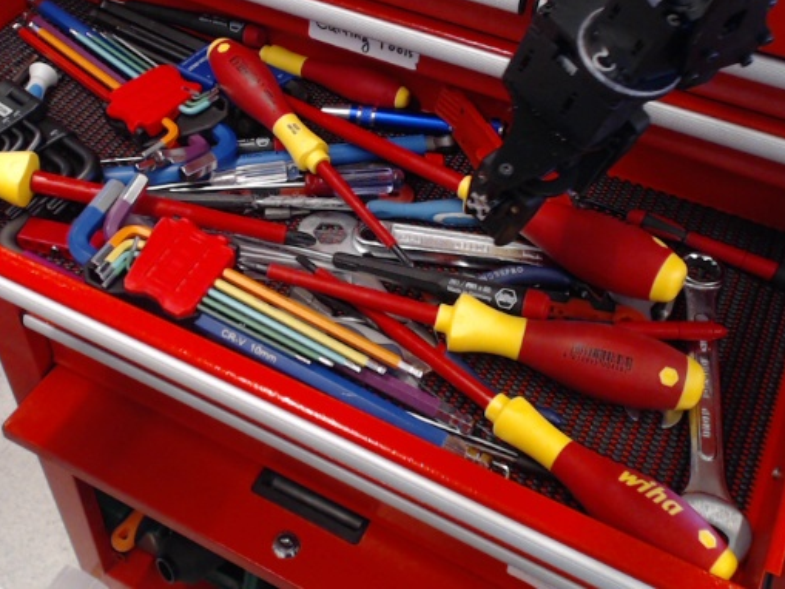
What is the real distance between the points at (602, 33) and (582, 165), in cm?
11.3
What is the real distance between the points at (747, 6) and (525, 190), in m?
0.113
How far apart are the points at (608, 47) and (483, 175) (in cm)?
7.4
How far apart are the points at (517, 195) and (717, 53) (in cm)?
9.3
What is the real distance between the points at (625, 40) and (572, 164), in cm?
12.5
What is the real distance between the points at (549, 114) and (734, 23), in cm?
8.4
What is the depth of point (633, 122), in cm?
40.0
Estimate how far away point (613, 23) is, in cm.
32.5
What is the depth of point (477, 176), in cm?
38.3
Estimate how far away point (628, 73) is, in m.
0.325
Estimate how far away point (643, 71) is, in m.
0.320
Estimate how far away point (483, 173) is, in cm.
37.8
